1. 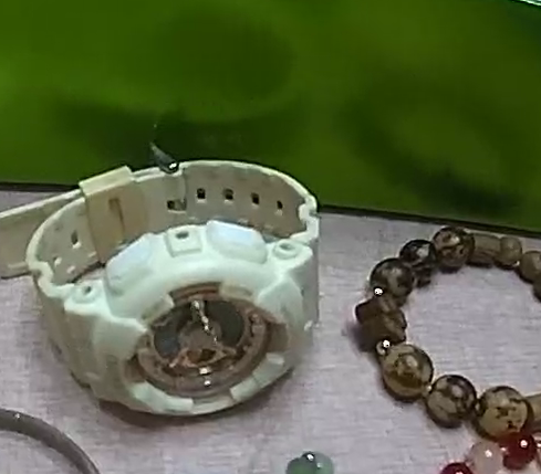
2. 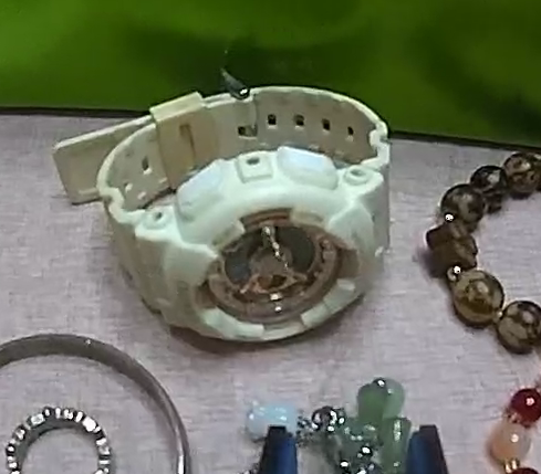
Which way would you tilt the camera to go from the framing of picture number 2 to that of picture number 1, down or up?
up
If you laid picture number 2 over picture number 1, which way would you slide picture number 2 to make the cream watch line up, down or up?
down
